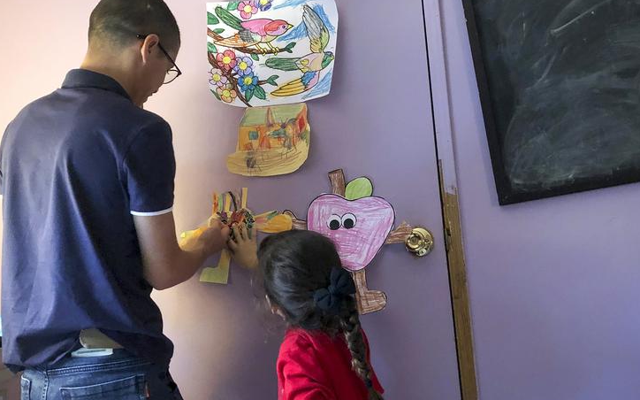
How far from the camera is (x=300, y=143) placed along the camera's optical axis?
1.31 m

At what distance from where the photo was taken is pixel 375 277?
1239mm

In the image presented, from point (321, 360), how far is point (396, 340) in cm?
28

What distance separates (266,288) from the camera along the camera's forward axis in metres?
1.08

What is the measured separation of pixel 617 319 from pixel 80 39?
4.81ft

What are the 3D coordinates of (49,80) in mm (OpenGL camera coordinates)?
(-734, 324, -1543)

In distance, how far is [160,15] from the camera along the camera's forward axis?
3.58 feet

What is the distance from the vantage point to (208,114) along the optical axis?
1.40m

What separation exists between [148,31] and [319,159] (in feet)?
1.50

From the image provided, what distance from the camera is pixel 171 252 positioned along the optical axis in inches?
38.5

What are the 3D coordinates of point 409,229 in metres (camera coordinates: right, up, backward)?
(0.20, -0.06, -1.22)

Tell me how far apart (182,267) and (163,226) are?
0.10m

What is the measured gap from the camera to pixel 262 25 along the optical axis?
4.44 feet

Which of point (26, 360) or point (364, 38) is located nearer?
point (26, 360)

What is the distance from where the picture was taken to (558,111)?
1.17m

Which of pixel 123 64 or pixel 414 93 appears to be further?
pixel 414 93

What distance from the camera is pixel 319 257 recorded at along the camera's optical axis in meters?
1.05

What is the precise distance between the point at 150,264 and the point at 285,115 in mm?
518

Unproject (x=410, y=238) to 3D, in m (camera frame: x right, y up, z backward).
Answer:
(0.20, -0.08, -1.22)

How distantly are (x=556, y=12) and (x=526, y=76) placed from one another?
146 millimetres
